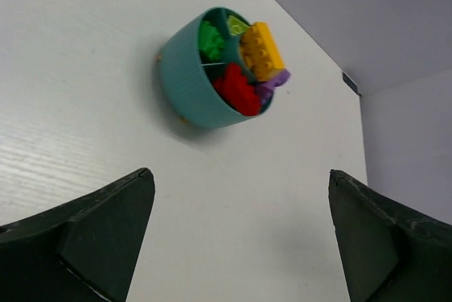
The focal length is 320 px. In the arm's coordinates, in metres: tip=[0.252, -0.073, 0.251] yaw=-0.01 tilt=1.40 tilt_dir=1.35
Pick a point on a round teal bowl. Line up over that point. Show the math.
Round teal bowl: at (185, 76)
Where the gripper would land: (49, 224)
Error right in the picture ≈ 0.077 m
Error up in the picture ≈ 0.170 m
Picture right, in the arm's axes = (cos(yaw), sin(yaw)) = (cos(-0.01), sin(-0.01)) = (1.000, -0.010)
Picture up, in the arm's axes = (-sin(yaw), cos(yaw)) = (0.010, 1.000)
Move = error right × picture right + error up × picture up = 0.077 × (1.000, -0.010) + 0.170 × (0.010, 1.000) = (0.079, 0.169) m
New position = tip + move = (0.252, -0.073) + (0.079, 0.169) = (0.331, 0.096) m
Distance to move = √(0.079² + 0.169²) = 0.187 m
Lined up to begin with (within 0.02 m)? 0.187 ≥ 0.02, so no
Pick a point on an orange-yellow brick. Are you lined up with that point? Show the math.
Orange-yellow brick: at (261, 57)
Where the gripper would land: (49, 224)
Error right in the picture ≈ 0.132 m
Error up in the picture ≈ 0.195 m
Picture right, in the arm's axes = (cos(yaw), sin(yaw)) = (cos(-0.01), sin(-0.01)) = (1.000, -0.010)
Picture up, in the arm's axes = (-sin(yaw), cos(yaw)) = (0.010, 1.000)
Move = error right × picture right + error up × picture up = 0.132 × (1.000, -0.010) + 0.195 × (0.010, 1.000) = (0.134, 0.194) m
New position = tip + move = (0.252, -0.073) + (0.134, 0.194) = (0.386, 0.121) m
Distance to move = √(0.134² + 0.194²) = 0.236 m
Lined up (within 0.02 m)? 0.236 ≥ 0.02, so no
